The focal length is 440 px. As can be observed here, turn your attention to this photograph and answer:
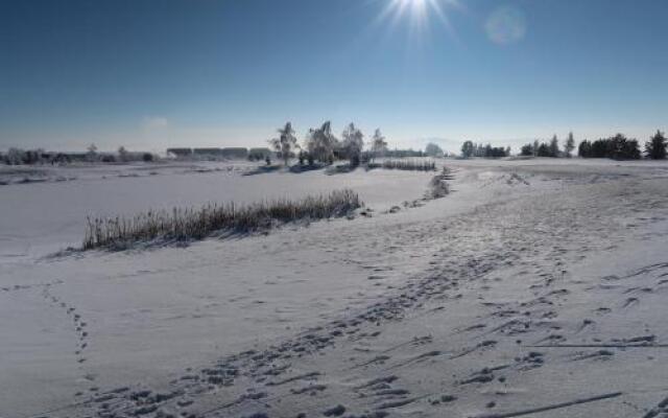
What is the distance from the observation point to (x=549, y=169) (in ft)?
173

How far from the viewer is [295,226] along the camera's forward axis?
62.1 feet

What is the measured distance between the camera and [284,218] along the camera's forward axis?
20234 millimetres

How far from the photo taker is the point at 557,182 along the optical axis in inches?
1439

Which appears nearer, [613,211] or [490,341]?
[490,341]

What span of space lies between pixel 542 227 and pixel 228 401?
13.0 metres

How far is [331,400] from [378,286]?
4.55 meters

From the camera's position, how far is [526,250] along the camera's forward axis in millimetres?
11461

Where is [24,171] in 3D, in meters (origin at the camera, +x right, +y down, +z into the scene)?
(-49.61, -5.94, 71.06)

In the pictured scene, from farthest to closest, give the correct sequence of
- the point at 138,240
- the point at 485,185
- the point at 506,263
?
the point at 485,185
the point at 138,240
the point at 506,263

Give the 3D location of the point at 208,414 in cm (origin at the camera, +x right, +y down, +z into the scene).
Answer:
(-132, 216, 467)

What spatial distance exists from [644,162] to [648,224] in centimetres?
5779

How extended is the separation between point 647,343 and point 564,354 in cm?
100

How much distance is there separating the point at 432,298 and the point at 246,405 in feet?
14.3

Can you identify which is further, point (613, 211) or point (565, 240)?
point (613, 211)

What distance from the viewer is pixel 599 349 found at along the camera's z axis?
17.3 ft

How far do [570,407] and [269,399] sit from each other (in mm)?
3016

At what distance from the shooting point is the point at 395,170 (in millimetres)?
73062

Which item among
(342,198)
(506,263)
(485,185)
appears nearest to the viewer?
(506,263)

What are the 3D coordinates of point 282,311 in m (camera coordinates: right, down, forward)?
(-0.92, 1.84, 7.93)

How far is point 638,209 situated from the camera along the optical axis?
1709 centimetres

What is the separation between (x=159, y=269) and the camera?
38.3 ft

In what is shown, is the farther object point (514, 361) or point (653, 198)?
point (653, 198)
